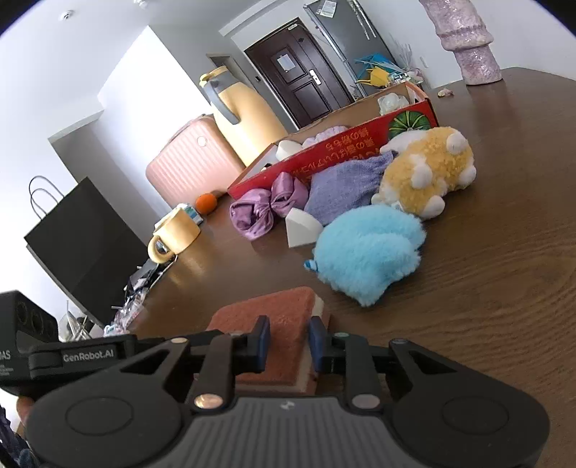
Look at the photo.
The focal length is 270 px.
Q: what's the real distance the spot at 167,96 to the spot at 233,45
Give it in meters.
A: Around 2.140 meters.
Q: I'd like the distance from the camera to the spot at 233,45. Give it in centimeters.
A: 342.2 centimeters or so.
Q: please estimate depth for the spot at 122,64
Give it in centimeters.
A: 211.4 centimeters from the camera.
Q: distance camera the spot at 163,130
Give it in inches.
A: About 105.3 inches from the camera.
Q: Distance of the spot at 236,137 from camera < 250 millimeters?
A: no
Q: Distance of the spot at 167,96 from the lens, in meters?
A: That's 2.381 meters.
